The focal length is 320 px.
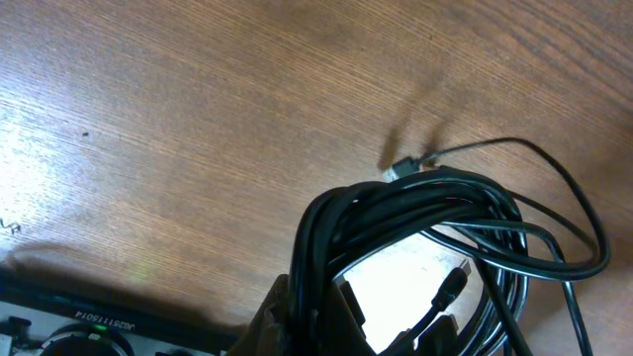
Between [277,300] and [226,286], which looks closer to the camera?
[277,300]

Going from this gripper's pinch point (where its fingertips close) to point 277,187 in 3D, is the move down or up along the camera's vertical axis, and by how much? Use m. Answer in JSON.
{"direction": "up", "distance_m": 0.027}

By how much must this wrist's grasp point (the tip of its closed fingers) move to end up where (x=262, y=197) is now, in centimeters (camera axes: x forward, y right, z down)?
(16.5, -4.3, -1.9)

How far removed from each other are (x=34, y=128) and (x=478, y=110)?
332 millimetres

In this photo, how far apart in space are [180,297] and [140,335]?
40mm

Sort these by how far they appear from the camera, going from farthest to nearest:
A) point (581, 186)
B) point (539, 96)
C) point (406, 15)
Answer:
point (581, 186) → point (539, 96) → point (406, 15)

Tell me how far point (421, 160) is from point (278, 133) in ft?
0.386

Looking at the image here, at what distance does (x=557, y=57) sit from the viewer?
0.799 feet

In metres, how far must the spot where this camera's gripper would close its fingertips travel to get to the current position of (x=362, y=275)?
0.209

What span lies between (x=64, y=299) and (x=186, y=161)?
0.519ft

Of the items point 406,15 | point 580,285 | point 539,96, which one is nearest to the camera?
point 406,15

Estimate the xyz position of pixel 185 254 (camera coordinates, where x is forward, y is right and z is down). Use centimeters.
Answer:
(27.2, -11.2, 6.4)

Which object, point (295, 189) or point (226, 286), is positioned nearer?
point (295, 189)

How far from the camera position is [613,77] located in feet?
0.827

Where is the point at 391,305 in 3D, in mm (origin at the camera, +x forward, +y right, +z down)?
(306, 71, 121)

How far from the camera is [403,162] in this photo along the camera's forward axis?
261mm

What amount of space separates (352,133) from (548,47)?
16.1 centimetres

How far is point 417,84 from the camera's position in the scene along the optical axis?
9.51 inches

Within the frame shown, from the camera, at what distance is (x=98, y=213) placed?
25.4 cm

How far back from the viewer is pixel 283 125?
0.798 feet

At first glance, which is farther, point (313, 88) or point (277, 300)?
point (313, 88)

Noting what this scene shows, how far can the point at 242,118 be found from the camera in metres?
0.239

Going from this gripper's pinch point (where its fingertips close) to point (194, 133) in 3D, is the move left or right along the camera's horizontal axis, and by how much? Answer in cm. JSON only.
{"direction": "left", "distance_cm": 9.1}

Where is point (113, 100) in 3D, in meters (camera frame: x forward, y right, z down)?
(0.227, -0.146, -0.056)

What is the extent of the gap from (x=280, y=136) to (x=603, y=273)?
1.129ft

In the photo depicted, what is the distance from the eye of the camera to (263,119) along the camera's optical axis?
0.241 meters

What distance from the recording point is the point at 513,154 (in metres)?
0.266
